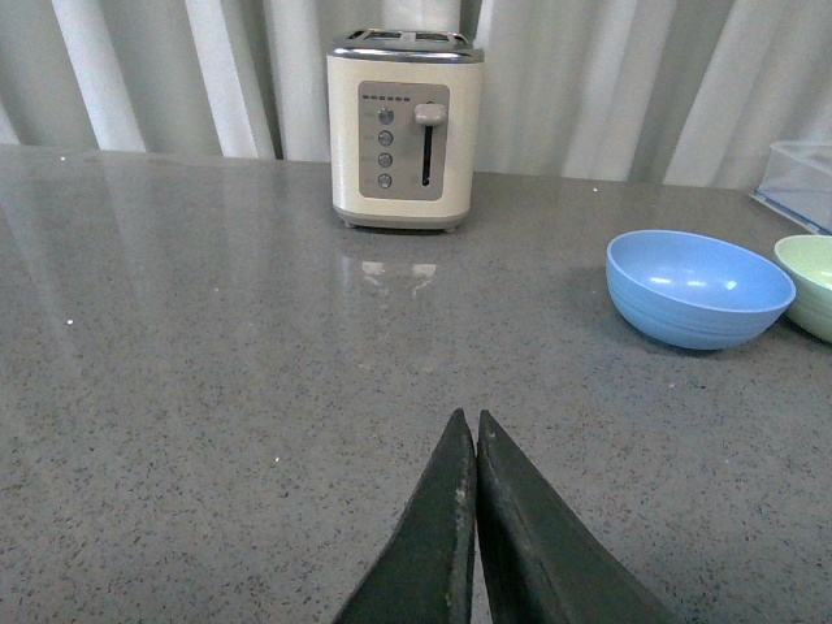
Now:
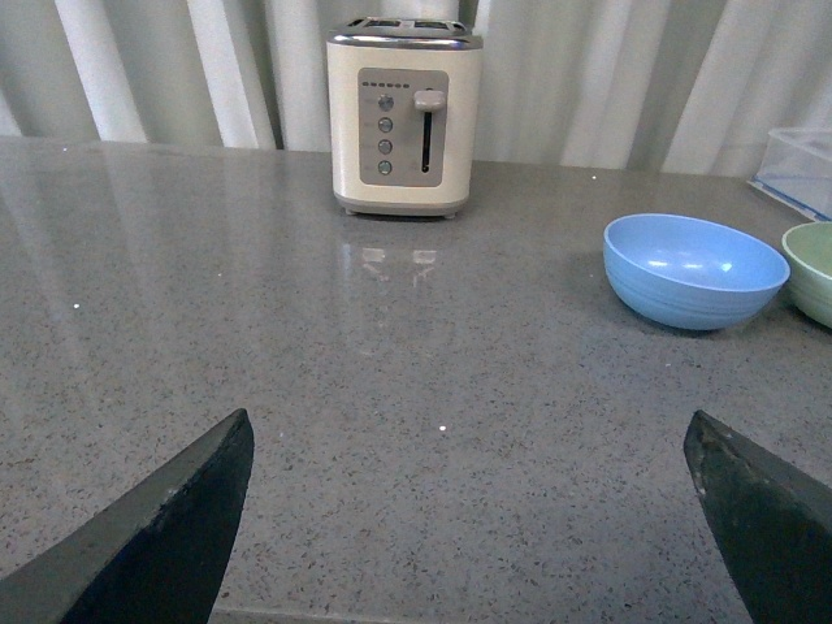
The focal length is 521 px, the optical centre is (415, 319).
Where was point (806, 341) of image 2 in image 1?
[812, 361]
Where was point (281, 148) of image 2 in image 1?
[280, 158]
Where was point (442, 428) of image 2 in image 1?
hidden
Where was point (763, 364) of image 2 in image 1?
[769, 385]
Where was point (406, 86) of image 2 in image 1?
[406, 99]
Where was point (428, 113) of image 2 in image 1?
[429, 127]
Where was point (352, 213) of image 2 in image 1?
[352, 226]
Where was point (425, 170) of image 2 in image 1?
[426, 184]
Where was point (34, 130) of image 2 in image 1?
[32, 139]
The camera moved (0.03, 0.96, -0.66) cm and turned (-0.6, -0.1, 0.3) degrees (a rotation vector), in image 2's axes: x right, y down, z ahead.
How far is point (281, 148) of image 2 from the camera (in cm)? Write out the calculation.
Same point in image 1: (280, 158)
Lens distortion: small
Without the rotation = (280, 158) rotated by (0.6, 0.1, -0.3) degrees = (280, 153)
Shift in y = 153 - 148 = 5 px, too small to triangulate
Depth by eye ≈ 81.7 cm
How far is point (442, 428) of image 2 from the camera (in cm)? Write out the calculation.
Same point in image 1: hidden, so can't triangulate
Depth by eye ≈ 30.9 cm
